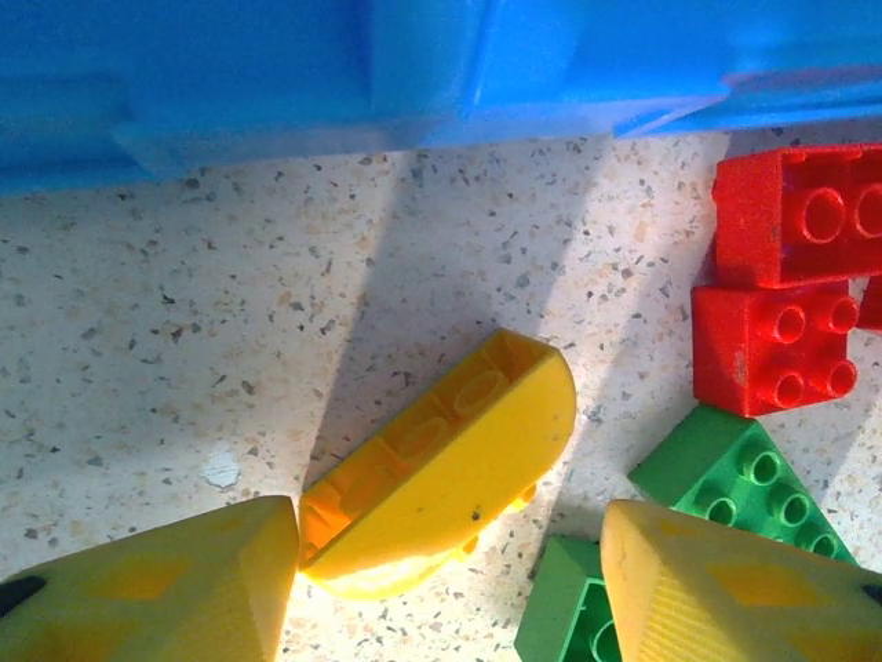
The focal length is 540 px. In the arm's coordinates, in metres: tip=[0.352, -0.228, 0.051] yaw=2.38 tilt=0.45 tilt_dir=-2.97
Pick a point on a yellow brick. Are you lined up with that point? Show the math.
Yellow brick: pixel (448, 476)
Going straight down, the gripper lands at: (438, 511)
Error right in the image ≈ 0.002 m
Error up in the image ≈ 0.007 m
Image right, in the arm's axes = (cos(yaw), sin(yaw)) = (cos(2.38), sin(2.38)) = (-0.724, 0.690)
Image up, in the arm's axes = (-sin(yaw), cos(yaw)) = (-0.690, -0.724)
Move = error right · image right + error up · image up = 0.002 · (-0.724, 0.690) + 0.007 · (-0.690, -0.724) = (-0.006, -0.004) m
New position = tip + move = (0.352, -0.228) + (-0.006, -0.004) = (0.346, -0.232) m
Distance to move = √((-0.006)² + (-0.004)²) = 0.007 m
Lined up (within 0.02 m)? 0.007 < 0.02, so yes
